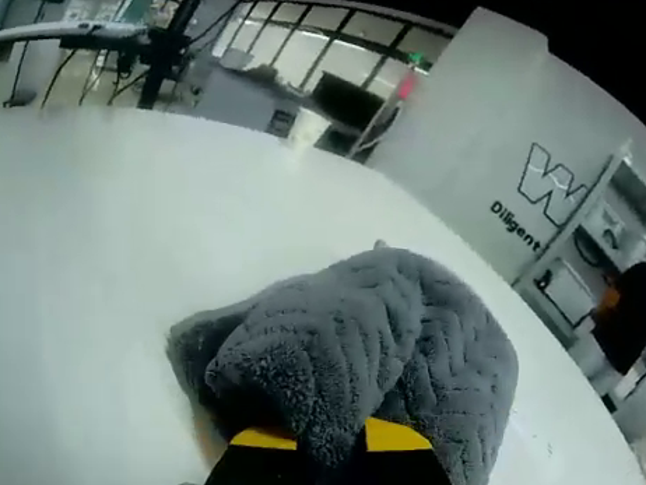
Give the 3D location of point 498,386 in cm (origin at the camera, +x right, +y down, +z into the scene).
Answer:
(8.6, 6.7, 11.3)

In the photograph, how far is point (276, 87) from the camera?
2122 millimetres

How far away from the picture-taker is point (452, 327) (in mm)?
135

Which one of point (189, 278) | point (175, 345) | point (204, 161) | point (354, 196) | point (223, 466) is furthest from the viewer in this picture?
point (354, 196)

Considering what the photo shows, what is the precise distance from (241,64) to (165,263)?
3330mm

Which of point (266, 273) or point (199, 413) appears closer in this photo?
point (199, 413)

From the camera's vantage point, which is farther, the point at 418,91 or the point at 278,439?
the point at 418,91

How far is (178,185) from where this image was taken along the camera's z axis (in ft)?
0.827

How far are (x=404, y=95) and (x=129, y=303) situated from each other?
2.626 meters

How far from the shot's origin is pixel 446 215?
2.387 meters

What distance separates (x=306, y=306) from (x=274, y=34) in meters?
5.585

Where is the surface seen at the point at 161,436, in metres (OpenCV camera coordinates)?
(-0.066, 0.075, 0.087)

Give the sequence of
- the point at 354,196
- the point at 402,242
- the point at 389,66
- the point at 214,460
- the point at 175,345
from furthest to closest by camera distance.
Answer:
the point at 389,66, the point at 354,196, the point at 402,242, the point at 175,345, the point at 214,460

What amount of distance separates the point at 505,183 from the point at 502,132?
0.446 metres

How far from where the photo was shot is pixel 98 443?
68mm

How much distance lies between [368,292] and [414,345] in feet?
0.110

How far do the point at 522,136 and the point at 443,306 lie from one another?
2.573 meters

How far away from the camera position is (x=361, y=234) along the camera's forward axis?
380 mm

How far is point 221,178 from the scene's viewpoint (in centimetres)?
31.1

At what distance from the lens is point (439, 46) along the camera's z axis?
8.946 ft

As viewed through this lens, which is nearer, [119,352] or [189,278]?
[119,352]

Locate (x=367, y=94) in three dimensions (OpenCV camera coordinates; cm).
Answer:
(48.7, -169.1, 302.9)

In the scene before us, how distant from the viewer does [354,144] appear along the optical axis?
2.634m
